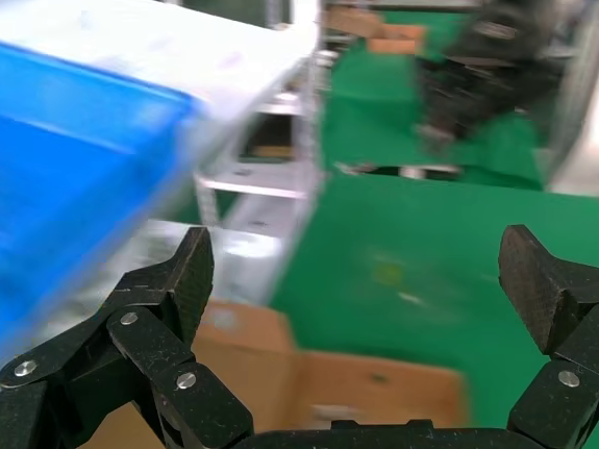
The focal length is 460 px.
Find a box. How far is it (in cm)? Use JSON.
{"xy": [370, 391], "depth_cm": 50.1}
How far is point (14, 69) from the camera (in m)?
0.398
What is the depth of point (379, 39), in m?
1.514
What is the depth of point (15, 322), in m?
0.244
